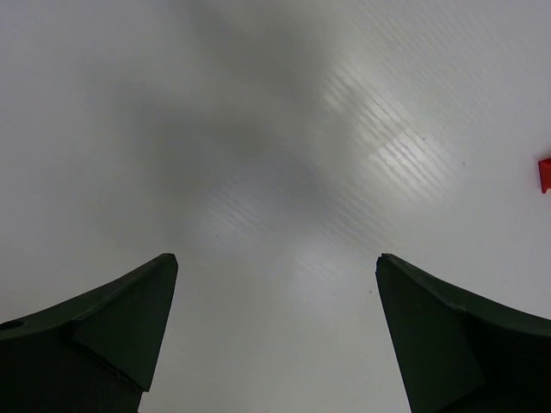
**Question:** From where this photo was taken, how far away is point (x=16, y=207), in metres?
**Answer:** 0.235 m.

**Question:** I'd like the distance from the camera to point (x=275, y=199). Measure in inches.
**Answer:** 8.8 in.

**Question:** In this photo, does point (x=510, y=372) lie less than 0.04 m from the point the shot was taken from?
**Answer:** No.

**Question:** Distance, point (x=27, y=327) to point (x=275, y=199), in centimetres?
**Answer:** 16.4 cm.

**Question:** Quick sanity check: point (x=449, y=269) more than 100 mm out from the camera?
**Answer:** Yes.

